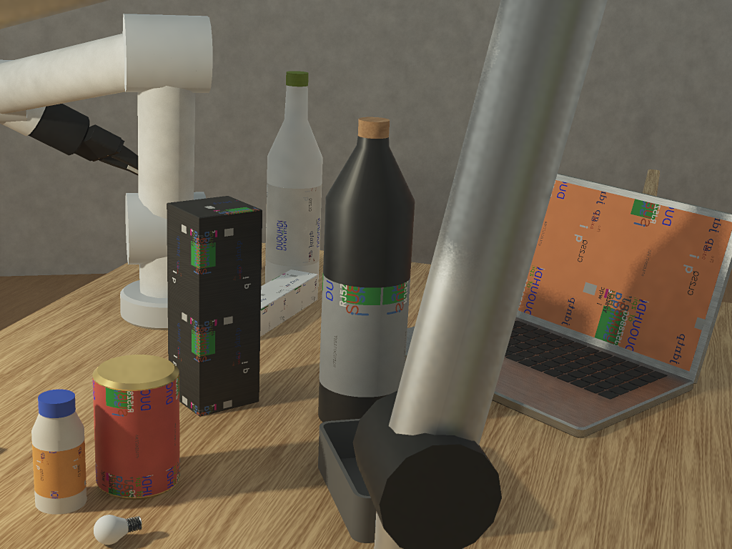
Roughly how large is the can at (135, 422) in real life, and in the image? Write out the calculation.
Physical size ≈ 12.6 cm
Edge pixels: (135, 354), (136, 499)
Apparent size = sqrt((136 - 135)^2 + (499 - 354)^2) = 145 px
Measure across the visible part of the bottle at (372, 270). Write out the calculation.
Physical size ≈ 8.5 cm
Edge pixels: (323, 268), (410, 272)
Apparent size = sqrt((410 - 323)^2 + (272 - 268)^2) = 87 px
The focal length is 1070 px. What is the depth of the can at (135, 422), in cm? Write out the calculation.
Depth = focal length * physical size / apparent size = 1070 * 12.6 / 145 = 93.0 cm
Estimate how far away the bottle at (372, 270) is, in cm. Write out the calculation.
Depth = focal length * physical size / apparent size = 1070 * 8.5 / 87 = 104.5 cm
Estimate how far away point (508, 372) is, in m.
1.228
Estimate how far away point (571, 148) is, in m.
4.239
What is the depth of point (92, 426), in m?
1.073
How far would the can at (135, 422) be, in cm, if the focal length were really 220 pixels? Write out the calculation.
Depth = focal length * physical size / apparent size = 220 * 12.6 / 145 = 19.1 cm
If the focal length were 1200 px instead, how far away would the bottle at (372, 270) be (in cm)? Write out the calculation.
Depth = focal length * physical size / apparent size = 1200 * 8.5 / 87 = 117.2 cm
